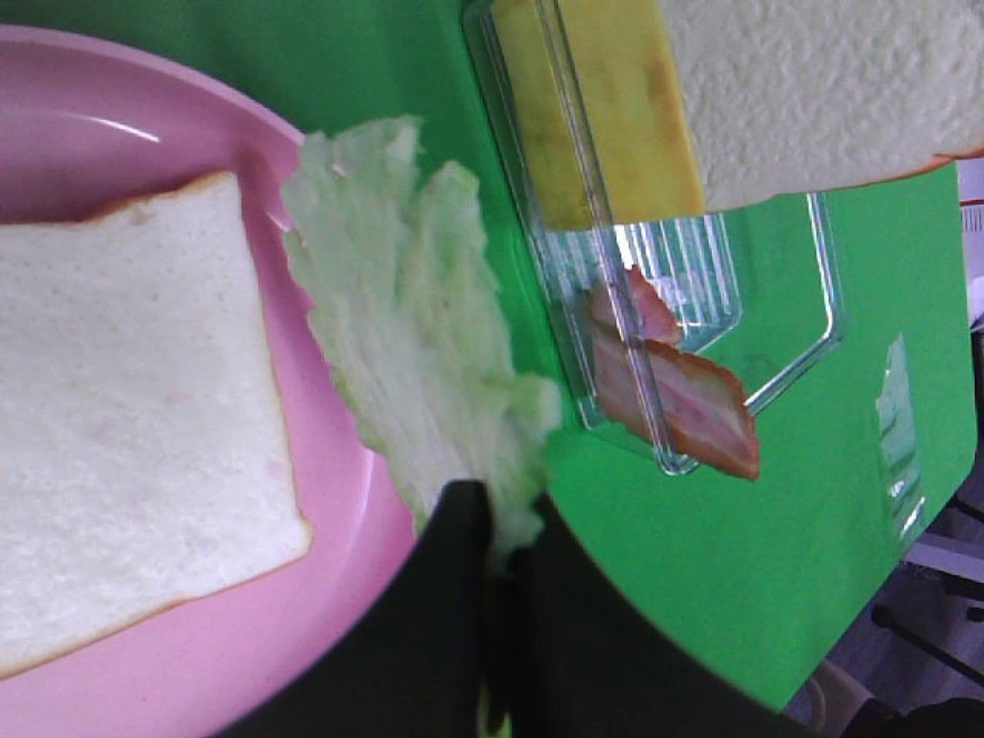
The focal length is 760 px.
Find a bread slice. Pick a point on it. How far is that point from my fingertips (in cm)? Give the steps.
Where the fingertips would meet: at (488, 534), depth ≈ 12.1 cm
Bread slice: at (148, 500), depth ≈ 18.9 cm
Ahead = object depth - fingertip depth = 18.9 - 12.1 = 6.8 cm
Right of the fingertips ≈ -8.4 cm
Down from the fingertips ≈ 0.9 cm
Distance = √(ahead² + right² + down²) = √(6.8² + (-8.4)² + 0.9²) = 10.8 cm
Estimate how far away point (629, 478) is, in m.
0.34
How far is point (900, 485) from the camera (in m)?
0.52
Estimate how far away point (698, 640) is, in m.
0.39
